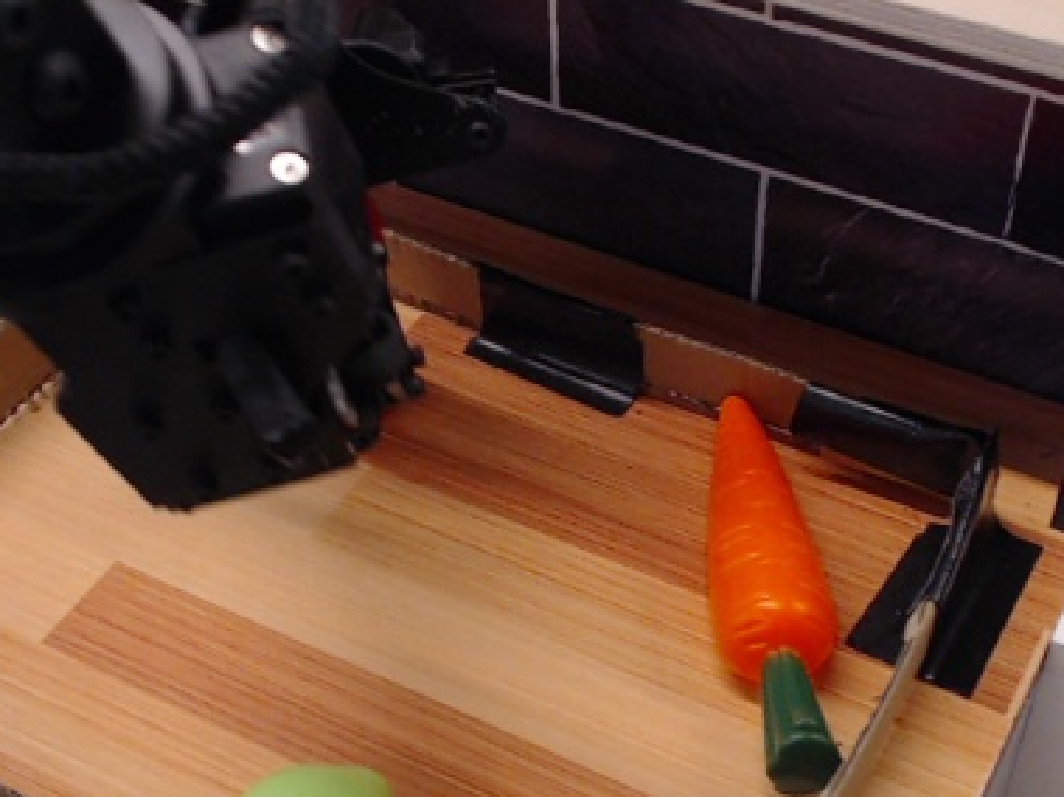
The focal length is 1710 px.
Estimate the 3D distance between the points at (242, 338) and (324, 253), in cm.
2.7
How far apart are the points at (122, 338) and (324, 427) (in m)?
0.050
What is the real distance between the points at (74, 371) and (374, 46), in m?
0.175
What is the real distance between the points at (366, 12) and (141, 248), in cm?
22.1
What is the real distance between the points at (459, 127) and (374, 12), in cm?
5.6
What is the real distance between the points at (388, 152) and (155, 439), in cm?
13.8
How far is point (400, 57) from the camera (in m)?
0.392
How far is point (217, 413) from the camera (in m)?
0.267
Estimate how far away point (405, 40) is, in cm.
39.9
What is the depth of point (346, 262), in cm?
24.5
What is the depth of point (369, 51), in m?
0.395
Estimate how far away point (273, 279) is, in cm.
23.7
